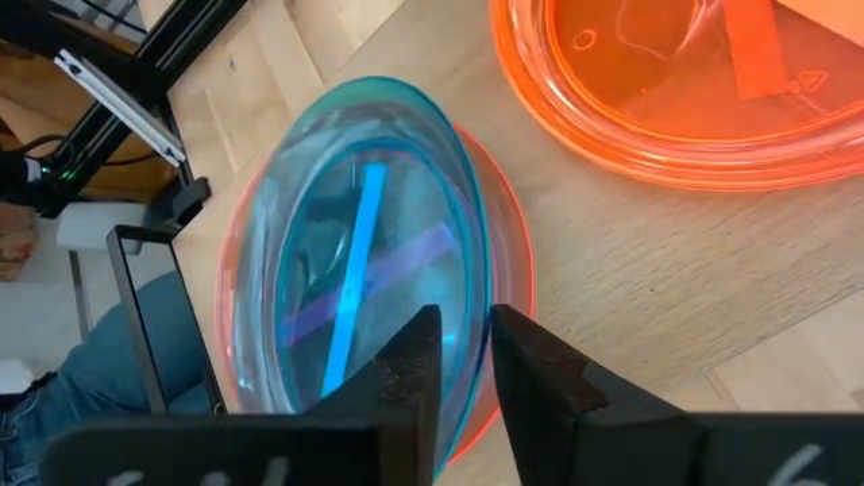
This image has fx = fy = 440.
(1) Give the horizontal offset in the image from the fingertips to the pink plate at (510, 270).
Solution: 0.019 m to the right.
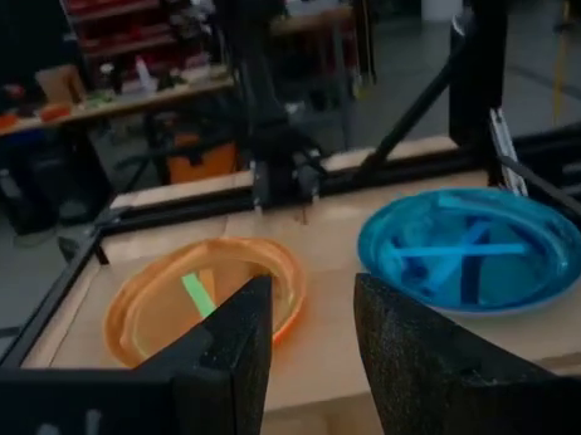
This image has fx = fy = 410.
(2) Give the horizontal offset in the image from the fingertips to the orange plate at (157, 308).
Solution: 0.112 m to the left.
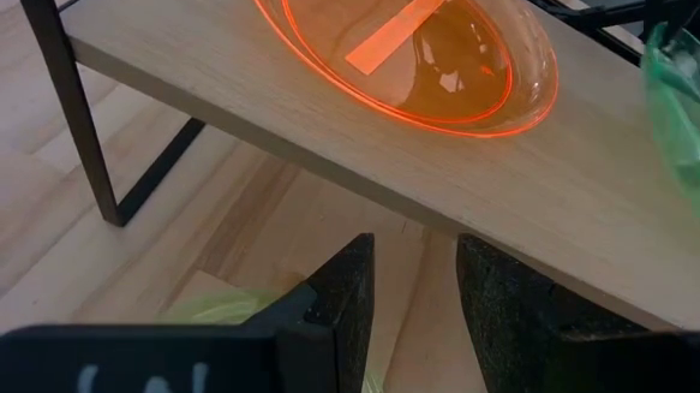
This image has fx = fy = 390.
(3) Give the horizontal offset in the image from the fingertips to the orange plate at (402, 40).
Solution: 0.003 m to the left.
